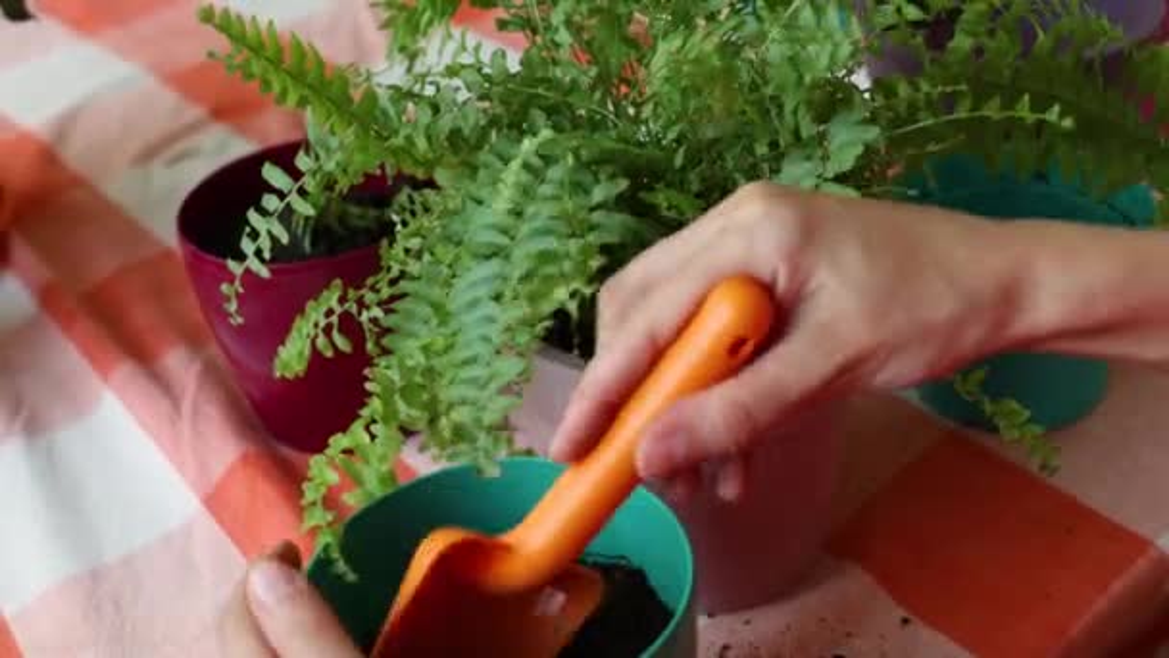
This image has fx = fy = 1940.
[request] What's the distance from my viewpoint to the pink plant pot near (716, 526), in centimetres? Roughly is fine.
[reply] It's 62 cm away.
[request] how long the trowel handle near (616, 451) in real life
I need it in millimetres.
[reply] Looks like 110 mm.
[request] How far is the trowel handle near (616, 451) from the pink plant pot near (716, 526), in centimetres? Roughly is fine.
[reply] My estimate is 9 cm.
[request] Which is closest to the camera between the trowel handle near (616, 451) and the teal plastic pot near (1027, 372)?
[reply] The trowel handle, I think.
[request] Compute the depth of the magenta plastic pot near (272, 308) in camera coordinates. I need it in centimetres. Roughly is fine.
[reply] I'd estimate 69 cm.
